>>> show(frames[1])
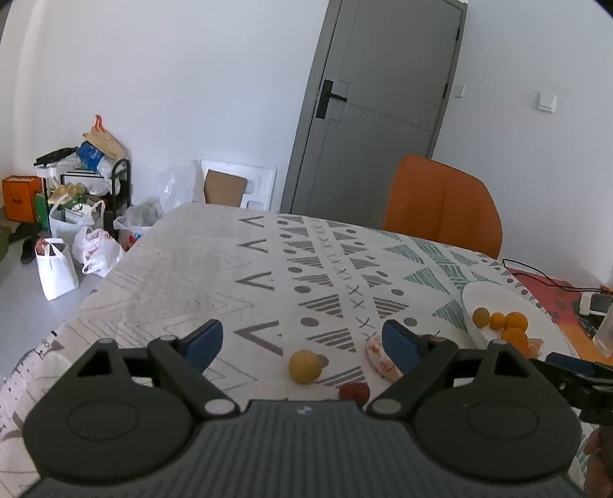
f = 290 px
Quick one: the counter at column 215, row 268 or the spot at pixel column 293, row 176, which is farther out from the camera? the spot at pixel column 293, row 176
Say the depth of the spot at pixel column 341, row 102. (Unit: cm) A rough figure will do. ~148 centimeters
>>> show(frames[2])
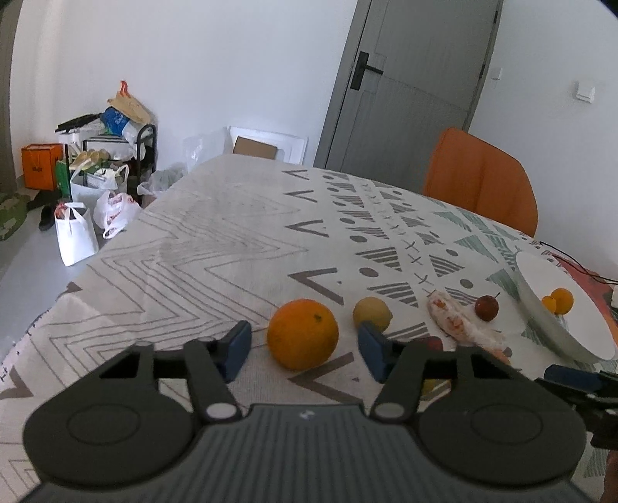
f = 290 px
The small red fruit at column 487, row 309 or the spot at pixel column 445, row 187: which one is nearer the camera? the small red fruit at column 487, row 309
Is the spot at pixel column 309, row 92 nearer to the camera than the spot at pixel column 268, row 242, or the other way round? the spot at pixel column 268, row 242
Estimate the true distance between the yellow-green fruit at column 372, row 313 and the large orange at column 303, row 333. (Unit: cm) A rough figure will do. ~7 centimeters
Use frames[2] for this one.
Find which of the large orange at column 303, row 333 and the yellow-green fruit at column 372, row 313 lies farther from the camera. the yellow-green fruit
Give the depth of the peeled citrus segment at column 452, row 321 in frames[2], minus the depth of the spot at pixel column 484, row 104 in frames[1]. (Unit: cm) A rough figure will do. -96 centimeters
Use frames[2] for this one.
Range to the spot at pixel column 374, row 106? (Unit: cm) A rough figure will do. ~146 centimeters
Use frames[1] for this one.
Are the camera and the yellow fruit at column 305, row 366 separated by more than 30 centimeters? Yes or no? no
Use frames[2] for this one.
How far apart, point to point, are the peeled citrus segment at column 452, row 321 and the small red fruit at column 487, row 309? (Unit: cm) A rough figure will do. ~6 centimeters
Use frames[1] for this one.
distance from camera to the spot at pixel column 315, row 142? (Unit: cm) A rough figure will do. ~158 centimeters
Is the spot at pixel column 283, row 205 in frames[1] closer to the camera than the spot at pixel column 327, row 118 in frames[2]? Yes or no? no
